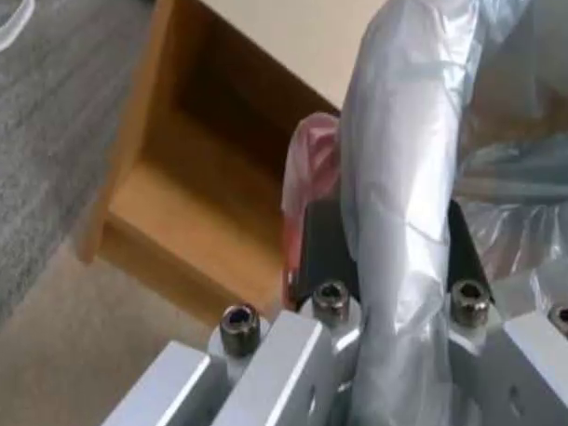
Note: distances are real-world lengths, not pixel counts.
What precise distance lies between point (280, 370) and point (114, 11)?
2.670 feet

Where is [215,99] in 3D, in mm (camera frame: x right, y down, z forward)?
(-100, -127, 682)

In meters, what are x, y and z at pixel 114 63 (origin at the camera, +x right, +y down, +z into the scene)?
(-0.259, -0.173, 0.719)

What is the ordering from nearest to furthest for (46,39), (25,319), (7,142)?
1. (25,319)
2. (7,142)
3. (46,39)

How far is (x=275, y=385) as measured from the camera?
3.00 inches

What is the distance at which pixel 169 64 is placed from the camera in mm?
461

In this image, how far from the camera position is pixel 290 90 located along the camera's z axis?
2.334 feet

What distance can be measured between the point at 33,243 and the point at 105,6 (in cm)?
40.9

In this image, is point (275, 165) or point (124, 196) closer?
point (124, 196)

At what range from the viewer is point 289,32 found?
357mm

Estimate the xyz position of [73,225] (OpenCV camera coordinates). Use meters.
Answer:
(-0.232, 0.009, 0.531)

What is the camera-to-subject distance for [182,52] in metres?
0.514

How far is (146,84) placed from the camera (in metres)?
0.418

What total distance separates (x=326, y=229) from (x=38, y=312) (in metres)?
0.425

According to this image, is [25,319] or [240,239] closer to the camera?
[25,319]

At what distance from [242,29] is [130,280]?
10.57 inches

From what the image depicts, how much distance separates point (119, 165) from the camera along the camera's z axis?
45.1 cm

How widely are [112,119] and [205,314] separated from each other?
26.4 cm

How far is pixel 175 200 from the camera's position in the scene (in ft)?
1.746

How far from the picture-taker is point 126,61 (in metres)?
0.735

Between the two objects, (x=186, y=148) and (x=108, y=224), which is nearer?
(x=108, y=224)

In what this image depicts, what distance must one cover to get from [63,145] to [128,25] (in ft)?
0.889

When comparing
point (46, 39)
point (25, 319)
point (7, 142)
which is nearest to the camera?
point (25, 319)
